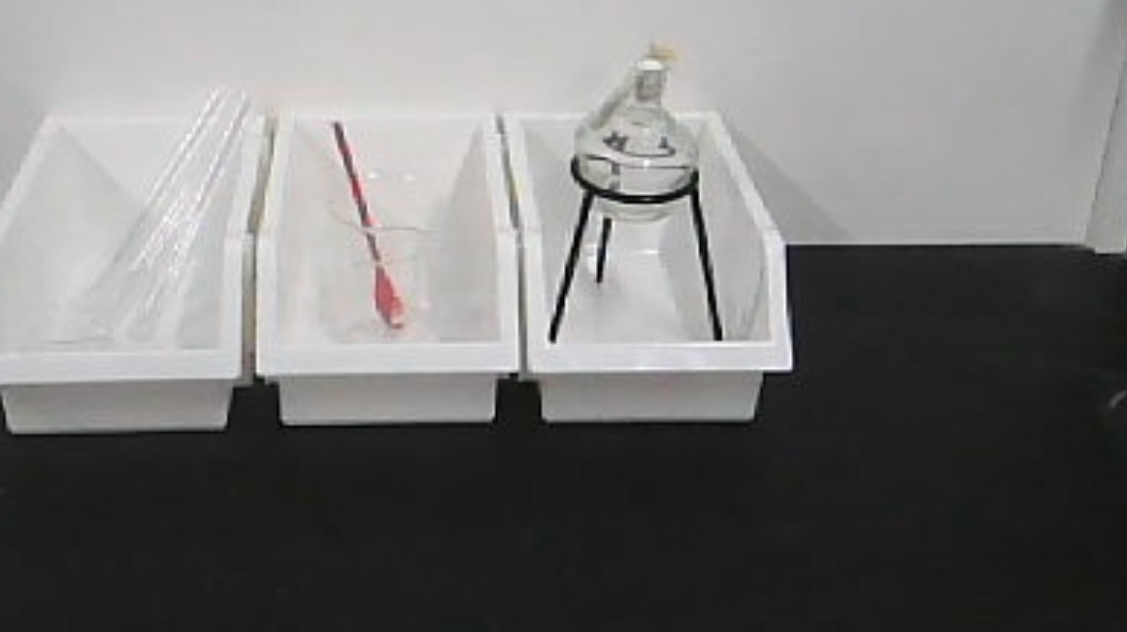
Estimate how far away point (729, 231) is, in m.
0.918
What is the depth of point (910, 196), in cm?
106.1
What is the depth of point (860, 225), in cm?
106.3
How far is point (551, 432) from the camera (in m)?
0.867
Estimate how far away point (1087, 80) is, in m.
1.028
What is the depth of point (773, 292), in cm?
84.6
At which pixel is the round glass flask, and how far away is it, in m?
(636, 158), 0.926 m
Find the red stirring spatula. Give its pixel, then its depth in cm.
(391, 310), 95.5 cm
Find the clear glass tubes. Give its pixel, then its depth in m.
(117, 301), 0.975 m
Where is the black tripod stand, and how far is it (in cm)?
(589, 199), 101.7 cm
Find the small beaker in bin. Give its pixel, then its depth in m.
(412, 266), 0.994 m
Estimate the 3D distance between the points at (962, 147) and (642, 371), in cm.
36.1
